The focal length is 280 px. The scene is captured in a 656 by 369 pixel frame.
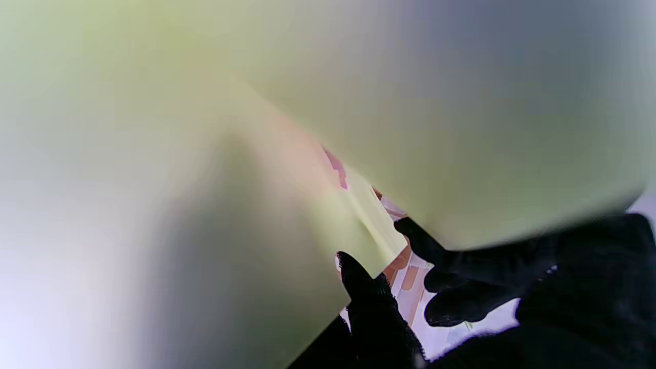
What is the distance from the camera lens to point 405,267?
663 millimetres

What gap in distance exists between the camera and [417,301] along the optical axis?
60.2 centimetres
